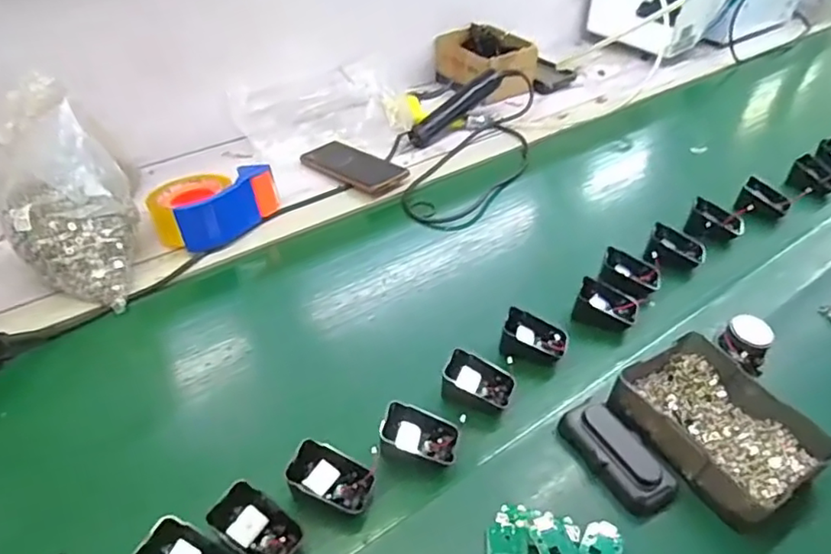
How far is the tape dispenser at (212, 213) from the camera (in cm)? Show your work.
Endpoints: (154, 225), (278, 193)
Real size ≈ 16.0 cm
Size in pixels = √((278 − 154)² + (225 − 193)²) = 128 px
Focal length ≈ 590 px
Depth = focal length × real size / size in pixels = 590 × 16.0 / 128 = 73.8 cm
